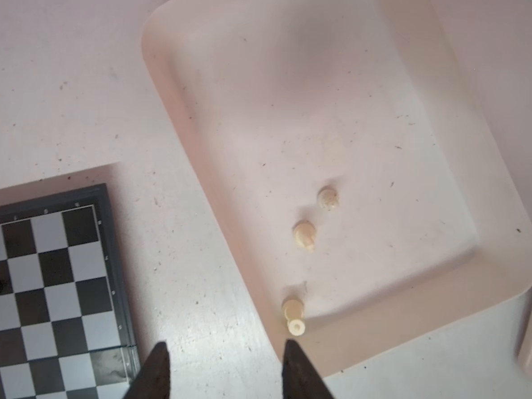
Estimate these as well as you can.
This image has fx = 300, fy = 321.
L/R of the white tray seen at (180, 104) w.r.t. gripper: left
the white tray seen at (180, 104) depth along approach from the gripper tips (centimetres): 18.5
